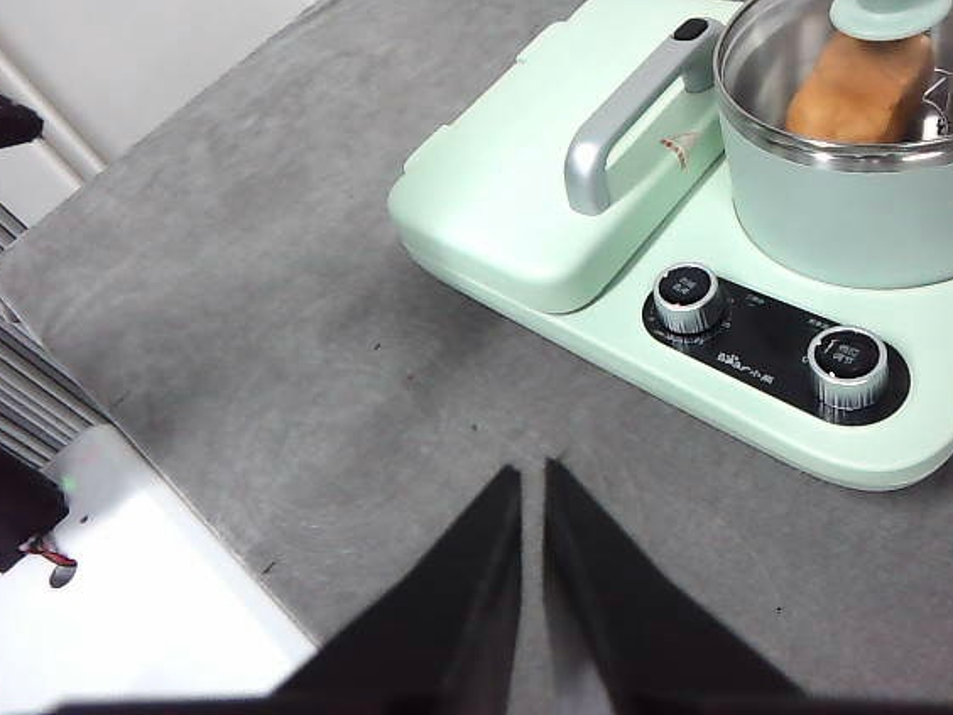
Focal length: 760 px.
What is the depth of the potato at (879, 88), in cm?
33.3
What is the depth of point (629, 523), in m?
0.399
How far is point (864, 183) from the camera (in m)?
0.328
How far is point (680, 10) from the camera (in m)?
0.513
